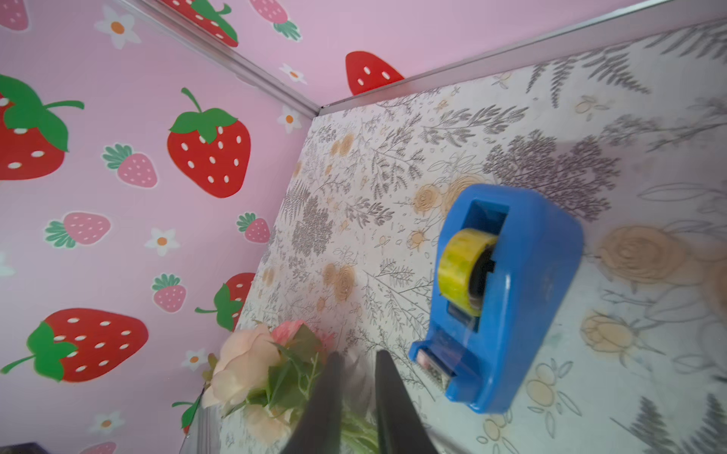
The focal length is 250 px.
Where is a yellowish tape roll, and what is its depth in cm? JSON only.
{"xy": [470, 243], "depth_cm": 13.3}
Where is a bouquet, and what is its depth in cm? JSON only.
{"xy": [269, 367], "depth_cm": 25.0}
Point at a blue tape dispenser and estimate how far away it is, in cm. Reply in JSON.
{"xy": [511, 241], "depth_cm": 12.5}
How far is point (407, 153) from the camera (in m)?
0.29
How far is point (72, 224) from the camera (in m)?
0.50
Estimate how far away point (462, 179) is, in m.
0.22
